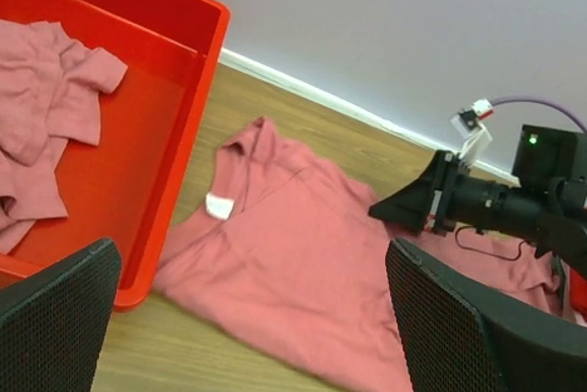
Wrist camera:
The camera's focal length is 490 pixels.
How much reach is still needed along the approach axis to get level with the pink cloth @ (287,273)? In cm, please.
~18.7cm
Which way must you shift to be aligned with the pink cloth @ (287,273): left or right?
Right
